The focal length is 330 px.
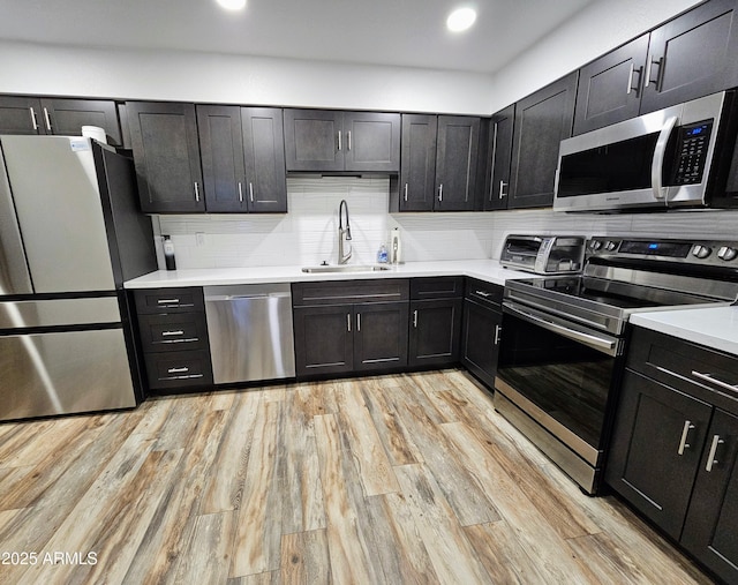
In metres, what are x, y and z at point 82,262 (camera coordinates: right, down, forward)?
(-1.84, -0.19, 2.12)

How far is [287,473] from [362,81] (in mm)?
2862

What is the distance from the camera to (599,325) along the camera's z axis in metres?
1.48

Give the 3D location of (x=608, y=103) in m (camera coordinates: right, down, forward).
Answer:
(1.30, -1.03, 1.80)

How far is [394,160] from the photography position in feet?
9.16

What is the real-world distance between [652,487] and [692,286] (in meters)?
0.94

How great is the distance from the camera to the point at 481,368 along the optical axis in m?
2.56

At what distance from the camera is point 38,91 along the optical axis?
230cm

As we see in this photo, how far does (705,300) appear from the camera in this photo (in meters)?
1.52

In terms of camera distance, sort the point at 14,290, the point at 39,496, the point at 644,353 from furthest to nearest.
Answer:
the point at 14,290 > the point at 39,496 > the point at 644,353

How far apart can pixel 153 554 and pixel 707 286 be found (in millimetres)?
2671

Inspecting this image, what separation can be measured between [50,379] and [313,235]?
2.14 metres

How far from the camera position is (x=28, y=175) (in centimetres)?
197

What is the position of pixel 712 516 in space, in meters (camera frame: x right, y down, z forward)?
(1.19, 0.77, 1.15)

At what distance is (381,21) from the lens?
6.82 feet

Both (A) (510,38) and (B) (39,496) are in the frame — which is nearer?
(B) (39,496)

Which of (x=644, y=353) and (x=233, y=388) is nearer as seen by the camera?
(x=644, y=353)

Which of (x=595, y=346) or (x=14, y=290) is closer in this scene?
(x=595, y=346)

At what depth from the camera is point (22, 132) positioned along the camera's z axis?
7.56 feet

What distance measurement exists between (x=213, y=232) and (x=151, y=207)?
1.62 ft

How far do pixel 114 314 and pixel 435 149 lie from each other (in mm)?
2724

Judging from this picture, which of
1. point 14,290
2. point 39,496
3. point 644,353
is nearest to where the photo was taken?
point 644,353

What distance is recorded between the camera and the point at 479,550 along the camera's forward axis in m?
1.35
